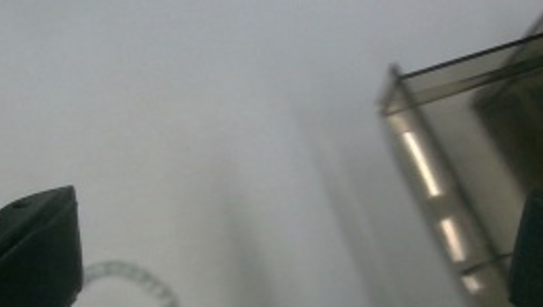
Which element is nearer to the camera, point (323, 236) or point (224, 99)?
point (323, 236)

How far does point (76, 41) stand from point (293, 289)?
176 mm

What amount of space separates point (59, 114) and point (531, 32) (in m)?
0.220

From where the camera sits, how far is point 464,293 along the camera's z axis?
0.660ft

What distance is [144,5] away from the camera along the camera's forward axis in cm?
26.4

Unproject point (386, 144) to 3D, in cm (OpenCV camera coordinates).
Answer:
(5.8, -0.4, 23.5)

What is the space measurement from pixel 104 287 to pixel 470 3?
0.258m

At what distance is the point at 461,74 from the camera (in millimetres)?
190

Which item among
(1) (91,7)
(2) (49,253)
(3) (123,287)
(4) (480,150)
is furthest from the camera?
(1) (91,7)

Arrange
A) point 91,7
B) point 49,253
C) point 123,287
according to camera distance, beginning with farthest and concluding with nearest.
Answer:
point 91,7 → point 123,287 → point 49,253

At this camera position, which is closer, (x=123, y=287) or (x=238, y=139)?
(x=123, y=287)

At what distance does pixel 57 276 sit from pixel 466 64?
166 millimetres

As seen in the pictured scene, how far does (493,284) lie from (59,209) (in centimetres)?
13.7

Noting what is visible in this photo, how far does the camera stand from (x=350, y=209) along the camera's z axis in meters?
0.217

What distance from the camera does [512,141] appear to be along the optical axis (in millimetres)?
225

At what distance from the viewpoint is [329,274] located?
203 millimetres

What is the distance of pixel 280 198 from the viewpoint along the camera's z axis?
0.217 m

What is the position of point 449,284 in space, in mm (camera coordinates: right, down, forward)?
(79, 59, 205)

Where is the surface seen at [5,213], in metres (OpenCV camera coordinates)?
(-0.044, 0.010, 0.073)

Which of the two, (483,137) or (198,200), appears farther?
(483,137)

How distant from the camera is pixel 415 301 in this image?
0.200 meters

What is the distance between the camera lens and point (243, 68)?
24.9 cm

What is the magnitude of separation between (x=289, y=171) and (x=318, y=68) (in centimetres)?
6.4
